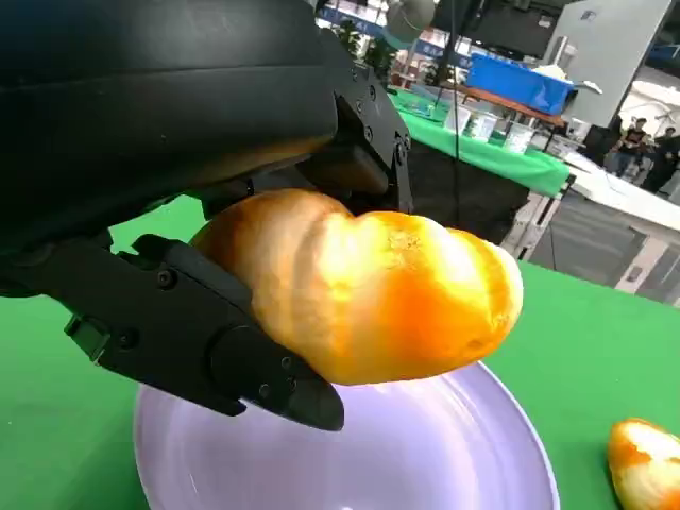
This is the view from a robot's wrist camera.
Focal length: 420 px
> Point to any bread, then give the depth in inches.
[371, 292], 3.9 in
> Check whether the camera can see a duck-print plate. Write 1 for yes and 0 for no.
0
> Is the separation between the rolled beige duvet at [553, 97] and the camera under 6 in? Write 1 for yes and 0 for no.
No rolled beige duvet in view, so I can't say.
